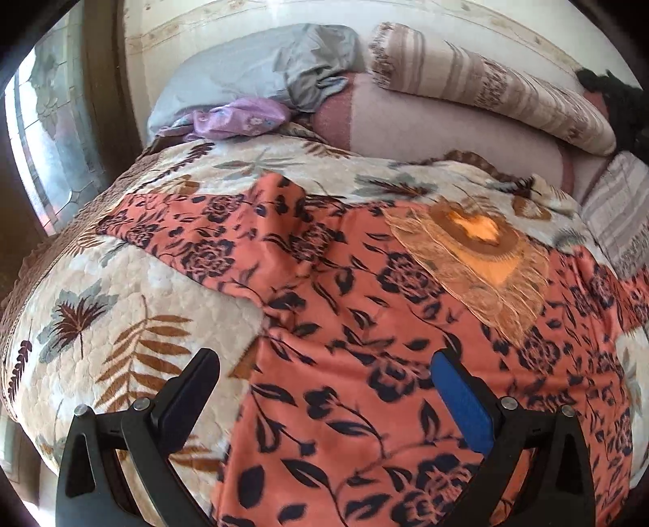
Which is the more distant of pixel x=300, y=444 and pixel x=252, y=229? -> pixel x=252, y=229
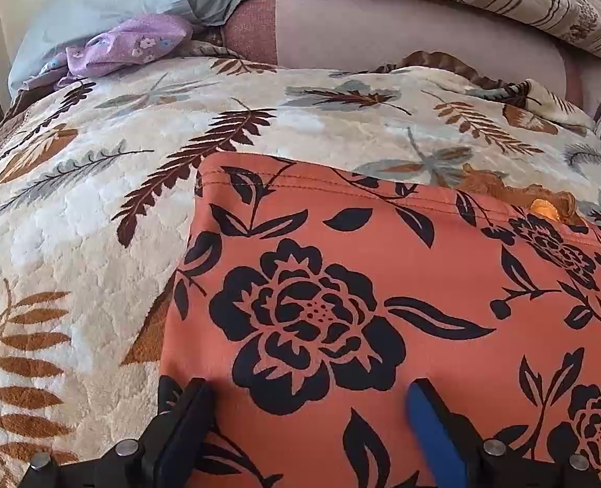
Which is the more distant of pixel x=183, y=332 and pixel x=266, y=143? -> pixel x=266, y=143
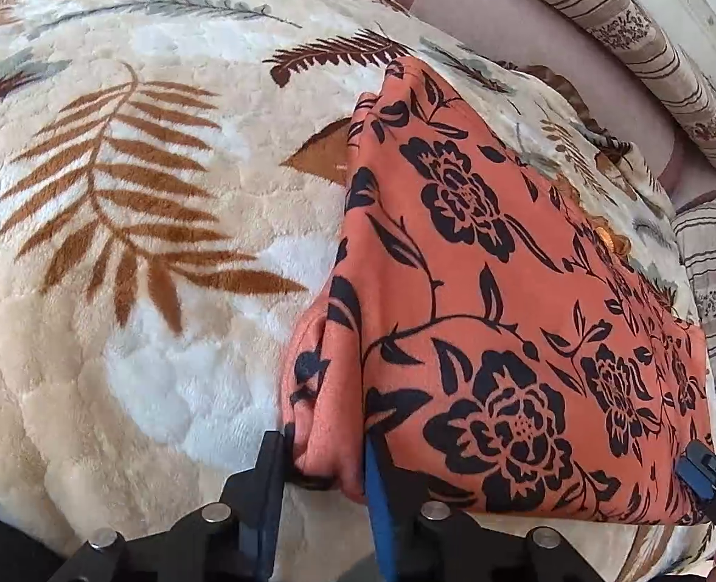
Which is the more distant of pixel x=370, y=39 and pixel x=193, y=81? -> pixel x=370, y=39
